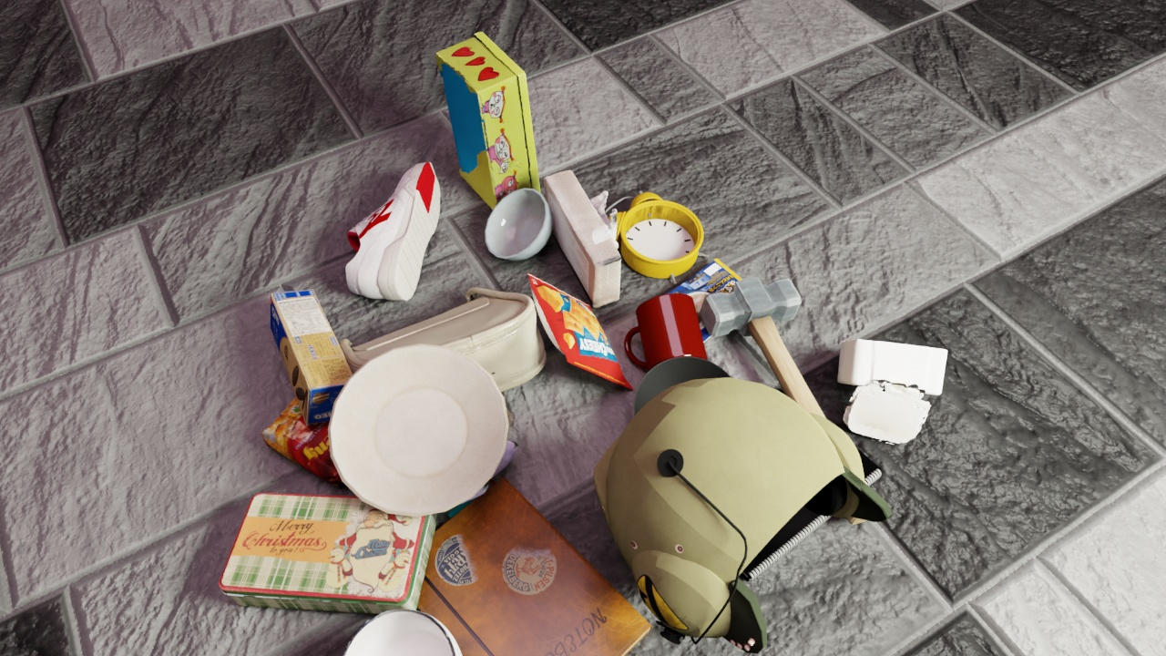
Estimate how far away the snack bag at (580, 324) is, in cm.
102.5
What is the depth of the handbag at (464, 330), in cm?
102.7
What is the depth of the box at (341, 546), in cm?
87.6
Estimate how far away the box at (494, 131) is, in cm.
117.8
